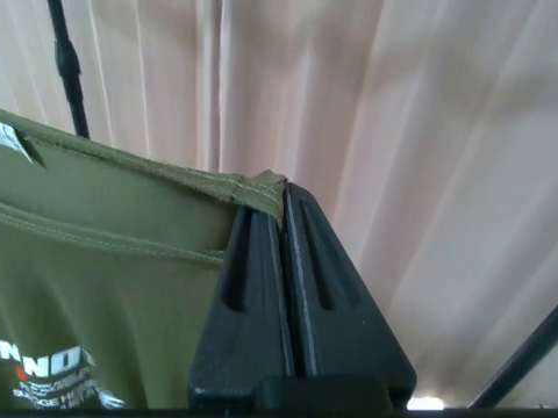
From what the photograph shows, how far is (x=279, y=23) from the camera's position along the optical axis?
632mm

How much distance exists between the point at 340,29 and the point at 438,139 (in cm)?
23.8

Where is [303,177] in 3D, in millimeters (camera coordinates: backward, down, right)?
(-789, -66, 51)

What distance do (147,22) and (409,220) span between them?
625 millimetres

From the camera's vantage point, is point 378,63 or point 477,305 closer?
point 378,63

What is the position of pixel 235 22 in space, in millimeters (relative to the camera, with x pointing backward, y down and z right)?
(-649, -323, -75)

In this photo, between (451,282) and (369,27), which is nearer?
(369,27)

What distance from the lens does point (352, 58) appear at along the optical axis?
0.61 metres

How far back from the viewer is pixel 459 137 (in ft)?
2.02

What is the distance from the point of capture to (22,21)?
84.3 centimetres

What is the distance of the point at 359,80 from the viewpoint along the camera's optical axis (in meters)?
0.62

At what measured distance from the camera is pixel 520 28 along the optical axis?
0.51 meters

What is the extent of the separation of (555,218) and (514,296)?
0.19 meters

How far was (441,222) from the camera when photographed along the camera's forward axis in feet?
2.33

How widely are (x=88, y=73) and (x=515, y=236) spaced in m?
0.93

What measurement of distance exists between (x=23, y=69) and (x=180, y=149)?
0.53 metres

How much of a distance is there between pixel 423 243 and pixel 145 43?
0.67 m

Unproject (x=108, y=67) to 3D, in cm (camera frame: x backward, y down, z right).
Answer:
(-83.4, -32.3, -38.9)

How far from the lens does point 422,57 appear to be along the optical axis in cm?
58.1

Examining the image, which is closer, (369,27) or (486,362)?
(369,27)

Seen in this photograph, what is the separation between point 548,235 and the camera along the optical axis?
0.66 meters
